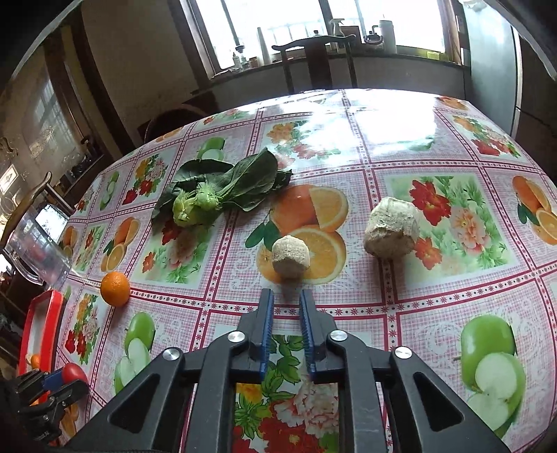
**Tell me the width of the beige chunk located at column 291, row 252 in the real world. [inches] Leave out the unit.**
1

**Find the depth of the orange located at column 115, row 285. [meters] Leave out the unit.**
0.15

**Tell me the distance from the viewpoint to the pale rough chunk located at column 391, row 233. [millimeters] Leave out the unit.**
110

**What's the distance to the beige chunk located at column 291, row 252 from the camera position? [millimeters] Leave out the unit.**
130

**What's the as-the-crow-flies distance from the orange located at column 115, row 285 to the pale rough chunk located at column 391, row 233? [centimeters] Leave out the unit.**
22

